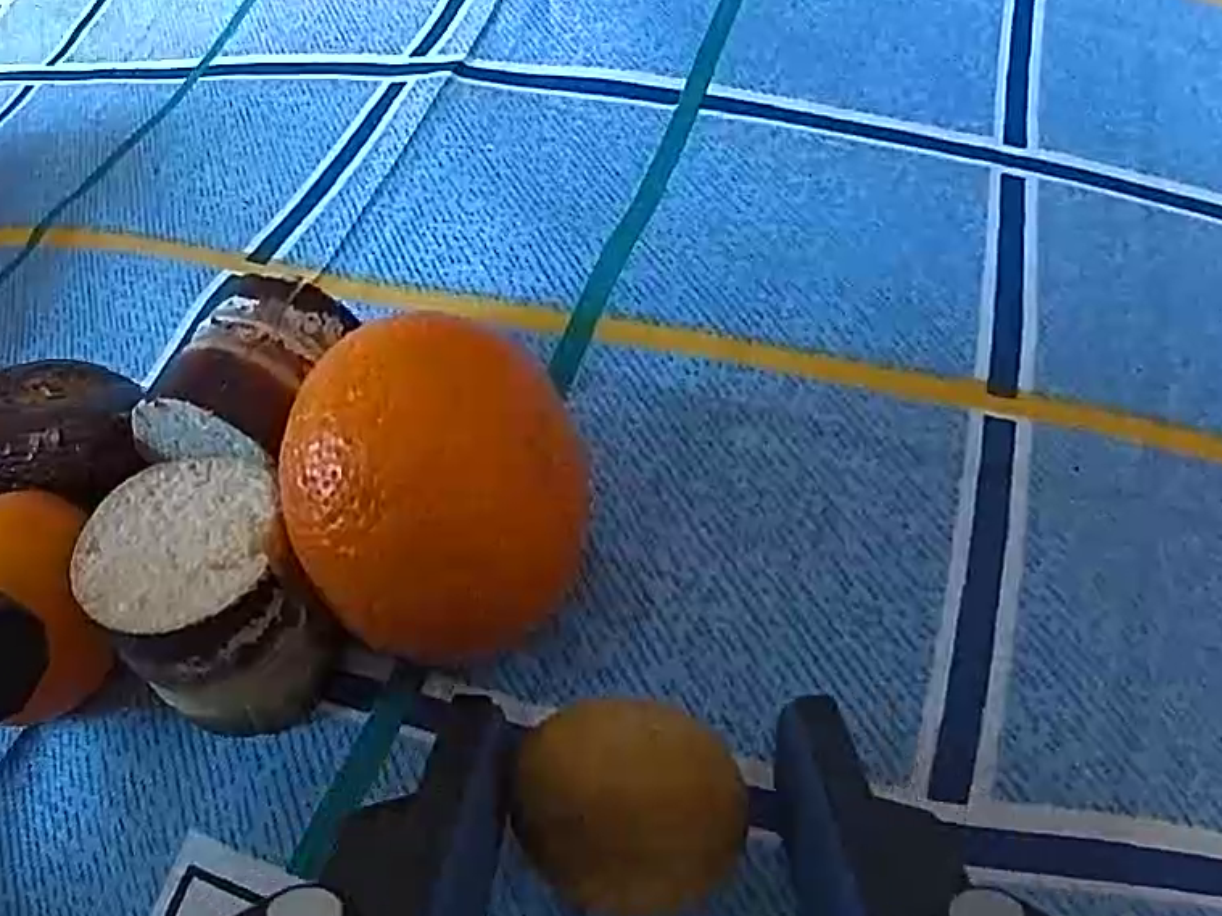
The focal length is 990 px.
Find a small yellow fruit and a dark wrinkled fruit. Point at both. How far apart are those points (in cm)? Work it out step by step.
Small yellow fruit: pixel (625, 794), depth ~ 10.3 cm
Dark wrinkled fruit: pixel (36, 424), depth ~ 14.2 cm
Gap in the image plane ~ 10.6 cm
Depth gap = 14.2 - 10.3 = 3.9 cm
Total distance = sqrt(gap in the image plane**2 + depth gap**2) = sqrt(10.6**2 + 3.9**2) = 11.3 cm
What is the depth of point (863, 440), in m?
0.161
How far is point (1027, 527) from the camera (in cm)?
14.7
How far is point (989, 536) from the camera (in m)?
0.146
